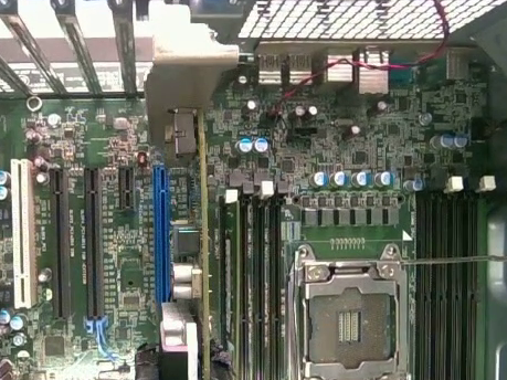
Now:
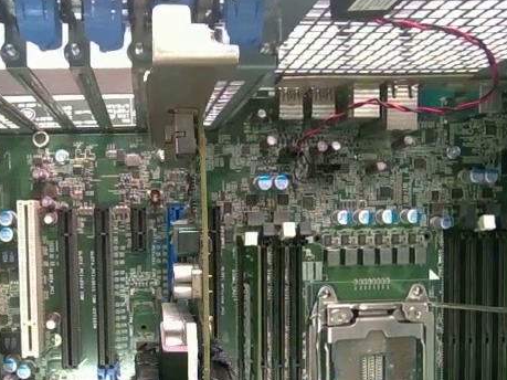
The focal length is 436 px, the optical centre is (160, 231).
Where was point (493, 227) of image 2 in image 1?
[460, 187]
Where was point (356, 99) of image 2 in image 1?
[328, 61]
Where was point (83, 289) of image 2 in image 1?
[73, 247]
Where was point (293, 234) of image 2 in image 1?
[271, 193]
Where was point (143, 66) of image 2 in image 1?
[123, 16]
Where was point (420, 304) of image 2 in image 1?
[393, 262]
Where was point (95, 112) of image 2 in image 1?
[85, 76]
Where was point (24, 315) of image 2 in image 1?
[17, 268]
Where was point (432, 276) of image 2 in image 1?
[405, 237]
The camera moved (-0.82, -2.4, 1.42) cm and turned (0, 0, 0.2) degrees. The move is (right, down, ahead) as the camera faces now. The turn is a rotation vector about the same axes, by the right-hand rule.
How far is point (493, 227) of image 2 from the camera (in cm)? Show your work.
Match in image 1: (460, 187)
Lens distortion: too large to triangulate
Estimated depth ~ 23.9 cm
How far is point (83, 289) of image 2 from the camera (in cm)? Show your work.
Match in image 1: (73, 247)
Lens distortion: small
Without the rotation = (73, 247) rotated by (0, 0, -0.2) degrees = (73, 247)
Parallax in y = 247 - 289 = -42 px
Pixels from centre = 247 - 231 = 16 px
Depth = (focal length * move down - pixels from centre * move ahead) / parallax = (436 * (-2.4) - 16 * 1.42) / (-42) = (-1046.4 - 22.72) / (-42) = -1069.12 / (-42) = 25.5 cm
